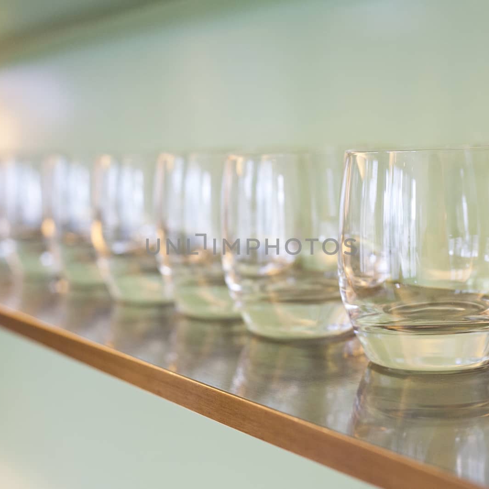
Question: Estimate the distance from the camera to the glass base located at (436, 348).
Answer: Roughly 48.2 cm.

